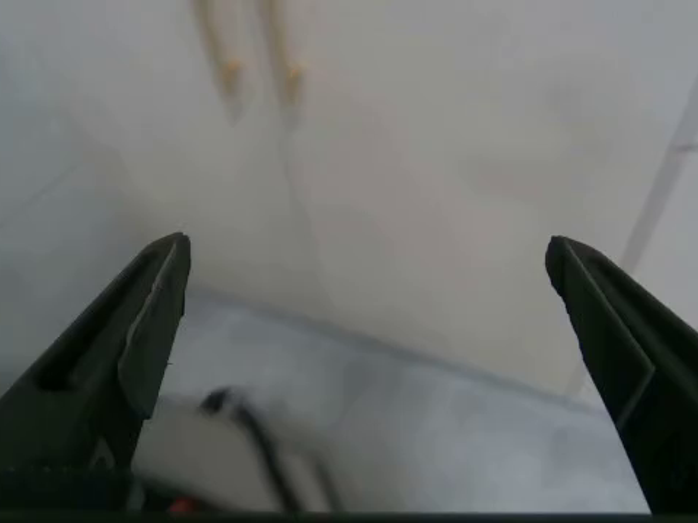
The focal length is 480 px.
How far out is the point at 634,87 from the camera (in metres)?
0.39

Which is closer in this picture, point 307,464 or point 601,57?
point 601,57

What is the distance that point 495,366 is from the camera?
802mm

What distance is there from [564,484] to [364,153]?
1.847 ft

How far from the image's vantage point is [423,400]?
2.716ft

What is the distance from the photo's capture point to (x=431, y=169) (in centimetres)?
53.6

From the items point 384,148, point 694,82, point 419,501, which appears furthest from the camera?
point 419,501

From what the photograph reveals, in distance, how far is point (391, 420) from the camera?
0.81m

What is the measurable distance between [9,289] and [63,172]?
211 mm

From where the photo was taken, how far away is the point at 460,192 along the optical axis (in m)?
0.55

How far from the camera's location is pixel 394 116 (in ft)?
1.64

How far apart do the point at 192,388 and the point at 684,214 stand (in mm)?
806

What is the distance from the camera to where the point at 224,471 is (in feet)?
2.35

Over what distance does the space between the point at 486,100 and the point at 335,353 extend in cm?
58.7

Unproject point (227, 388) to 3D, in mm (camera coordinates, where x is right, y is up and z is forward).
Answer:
(-228, -239, 894)

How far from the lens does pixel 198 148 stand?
64.1cm

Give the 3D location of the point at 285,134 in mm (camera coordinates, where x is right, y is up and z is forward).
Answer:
(-77, 155, 579)

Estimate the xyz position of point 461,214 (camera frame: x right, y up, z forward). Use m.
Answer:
(0.134, 0.056, 0.572)

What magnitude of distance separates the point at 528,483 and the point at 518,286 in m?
0.31

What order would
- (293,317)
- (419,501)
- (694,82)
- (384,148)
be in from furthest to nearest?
(293,317), (419,501), (384,148), (694,82)

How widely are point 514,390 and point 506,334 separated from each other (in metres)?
0.15

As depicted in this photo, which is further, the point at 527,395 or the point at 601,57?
the point at 527,395

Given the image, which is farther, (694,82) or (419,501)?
(419,501)
